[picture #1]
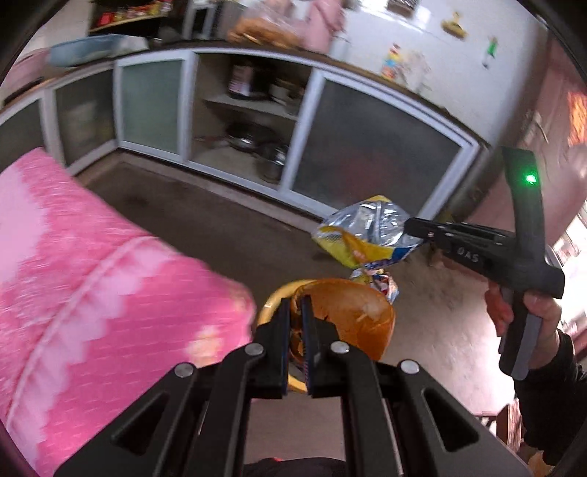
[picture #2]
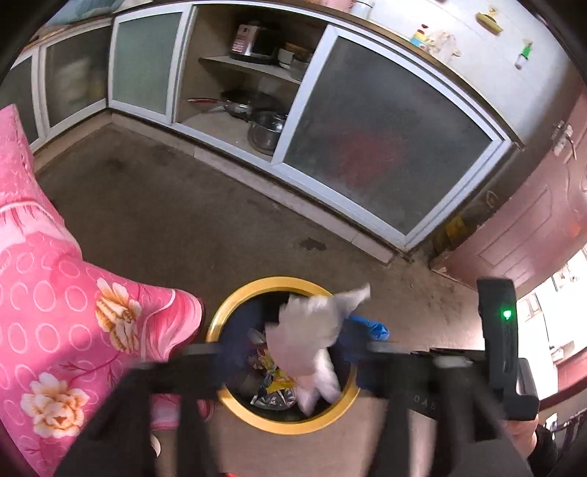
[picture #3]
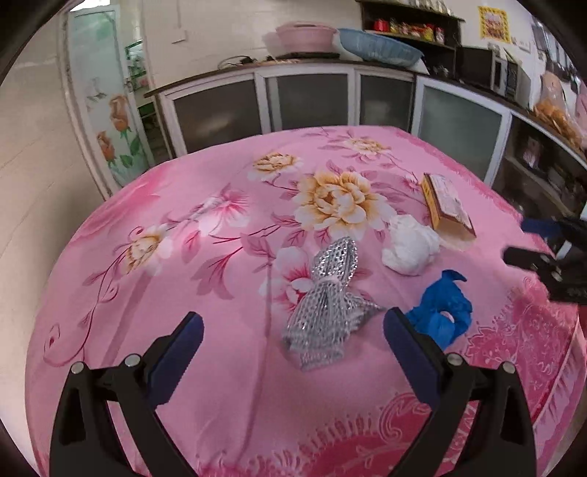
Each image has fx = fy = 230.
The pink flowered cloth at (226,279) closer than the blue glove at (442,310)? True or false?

False.

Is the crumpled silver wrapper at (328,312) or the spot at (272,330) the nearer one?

The crumpled silver wrapper at (328,312).

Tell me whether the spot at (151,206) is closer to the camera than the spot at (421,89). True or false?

True.

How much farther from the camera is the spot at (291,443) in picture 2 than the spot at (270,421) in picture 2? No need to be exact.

0.17 m.

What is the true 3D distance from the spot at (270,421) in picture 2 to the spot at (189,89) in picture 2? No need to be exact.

1.12 m.

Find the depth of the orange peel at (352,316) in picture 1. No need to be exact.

0.12 m.

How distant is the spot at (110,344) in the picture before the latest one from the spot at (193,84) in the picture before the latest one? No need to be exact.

1.05 m.

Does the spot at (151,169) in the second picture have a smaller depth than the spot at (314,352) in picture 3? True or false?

False.

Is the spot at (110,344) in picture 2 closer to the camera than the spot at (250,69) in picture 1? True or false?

True.

